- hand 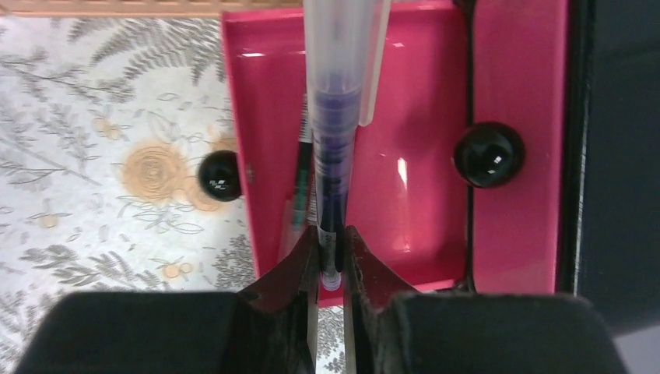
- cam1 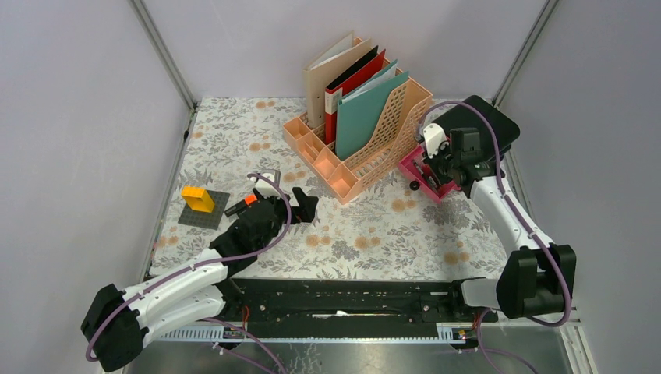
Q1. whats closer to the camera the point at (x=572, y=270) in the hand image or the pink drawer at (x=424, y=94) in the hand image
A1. point at (x=572, y=270) in the hand image

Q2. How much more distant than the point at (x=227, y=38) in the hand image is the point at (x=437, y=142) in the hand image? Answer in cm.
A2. 5.4

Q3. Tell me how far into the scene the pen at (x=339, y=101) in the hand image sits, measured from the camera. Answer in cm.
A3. 6.9

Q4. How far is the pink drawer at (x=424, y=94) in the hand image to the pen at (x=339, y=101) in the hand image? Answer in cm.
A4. 17.3

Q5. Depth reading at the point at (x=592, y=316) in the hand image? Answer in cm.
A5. 3.2

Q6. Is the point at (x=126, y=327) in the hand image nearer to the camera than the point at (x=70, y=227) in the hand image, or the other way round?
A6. point at (x=126, y=327) in the hand image

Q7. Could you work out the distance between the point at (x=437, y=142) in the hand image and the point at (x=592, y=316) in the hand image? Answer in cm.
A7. 20.8

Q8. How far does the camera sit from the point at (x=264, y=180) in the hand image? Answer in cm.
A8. 20.6

